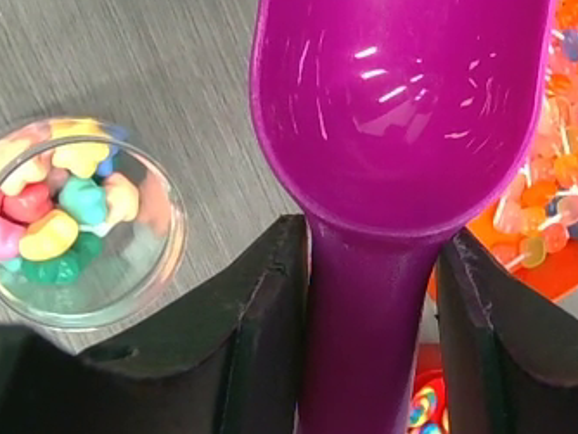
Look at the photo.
- the glossy magenta plastic scoop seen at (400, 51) range from camera: 147 mm
- gripper lateral delta to the glossy magenta plastic scoop: Right 6 mm
